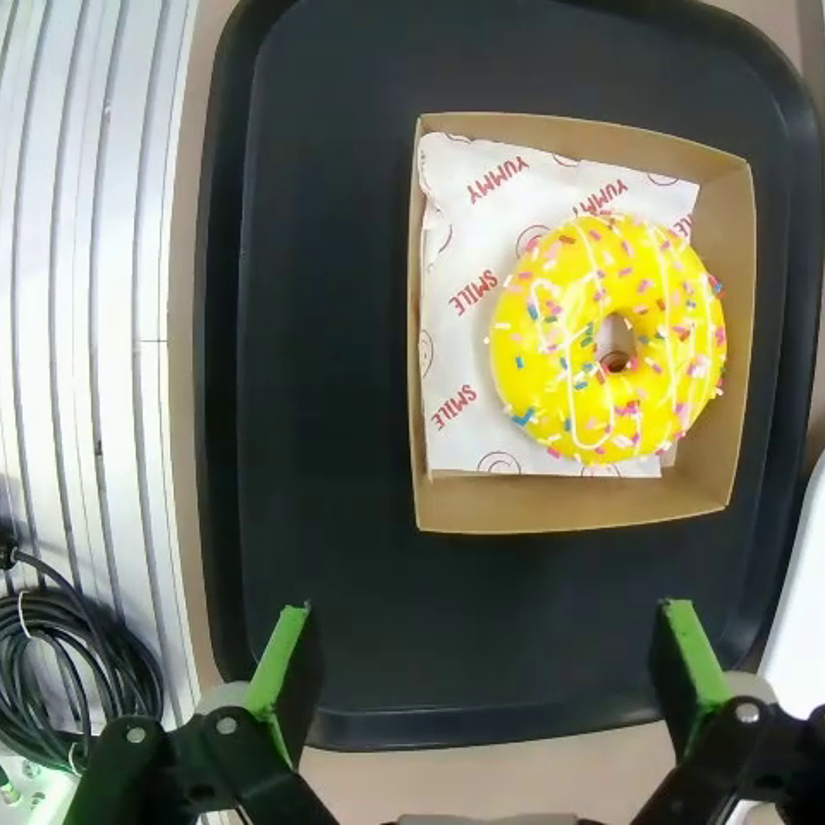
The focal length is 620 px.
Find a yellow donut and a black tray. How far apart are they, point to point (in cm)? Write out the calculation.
Yellow donut: at (609, 265), depth ≈ 20.3 cm
Black tray: at (468, 640), depth ≈ 26.9 cm
Offset in the image plane ≈ 15.9 cm
Depth offset = 26.9 - 20.3 = 6.6 cm
Total distance = √(offset in the image plane² + depth offset²) = √(15.9² + 6.6²) = 17.2 cm
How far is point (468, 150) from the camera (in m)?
0.216
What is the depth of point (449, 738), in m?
0.267
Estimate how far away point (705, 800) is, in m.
0.072
